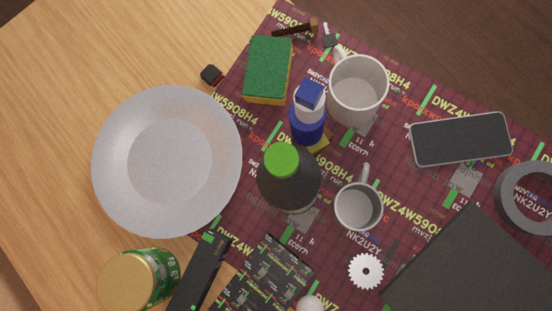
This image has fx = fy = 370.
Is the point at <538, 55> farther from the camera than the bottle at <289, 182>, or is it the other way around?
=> the point at <538, 55>
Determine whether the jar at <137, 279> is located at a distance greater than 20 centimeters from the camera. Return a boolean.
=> true
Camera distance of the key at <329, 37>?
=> about 65.3 centimeters
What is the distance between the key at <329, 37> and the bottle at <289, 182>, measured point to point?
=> about 38.4 centimeters
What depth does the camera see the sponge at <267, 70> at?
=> about 61.3 centimeters
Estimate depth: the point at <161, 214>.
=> about 61.4 centimeters
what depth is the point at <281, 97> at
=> about 60.2 centimeters
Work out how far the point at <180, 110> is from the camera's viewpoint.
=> about 64.6 centimeters
